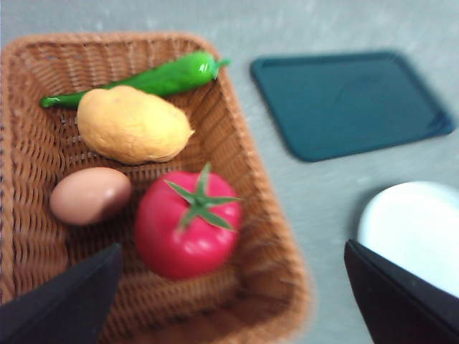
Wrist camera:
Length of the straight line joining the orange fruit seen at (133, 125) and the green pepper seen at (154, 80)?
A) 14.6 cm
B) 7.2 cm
B) 7.2 cm
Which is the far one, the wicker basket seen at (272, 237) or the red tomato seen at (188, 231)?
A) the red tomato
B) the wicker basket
B) the wicker basket
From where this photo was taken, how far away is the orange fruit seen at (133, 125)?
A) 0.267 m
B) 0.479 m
A) 0.267 m
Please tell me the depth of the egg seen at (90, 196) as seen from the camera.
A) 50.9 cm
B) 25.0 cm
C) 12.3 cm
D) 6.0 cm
B) 25.0 cm
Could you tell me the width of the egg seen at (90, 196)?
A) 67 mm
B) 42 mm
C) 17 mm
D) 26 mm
B) 42 mm
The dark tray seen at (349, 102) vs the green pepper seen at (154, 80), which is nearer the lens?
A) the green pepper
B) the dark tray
A) the green pepper
